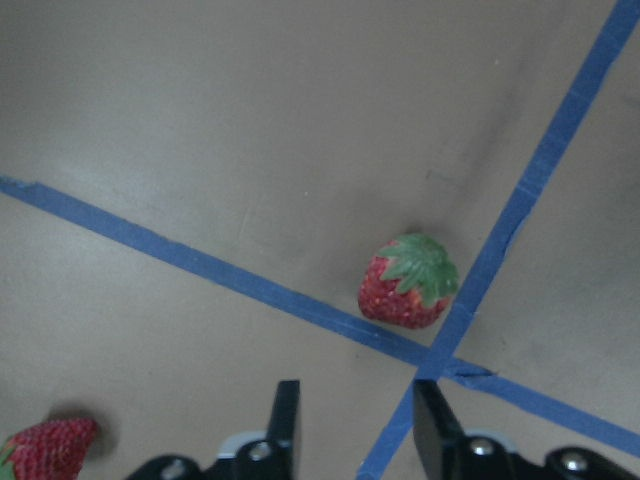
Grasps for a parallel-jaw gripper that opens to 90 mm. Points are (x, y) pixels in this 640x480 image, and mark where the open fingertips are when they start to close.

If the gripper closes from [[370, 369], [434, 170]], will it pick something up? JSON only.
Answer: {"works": true}

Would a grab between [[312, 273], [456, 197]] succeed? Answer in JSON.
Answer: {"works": false, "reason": "slips"}

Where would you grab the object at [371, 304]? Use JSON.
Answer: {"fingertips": [[329, 308], [475, 245]]}

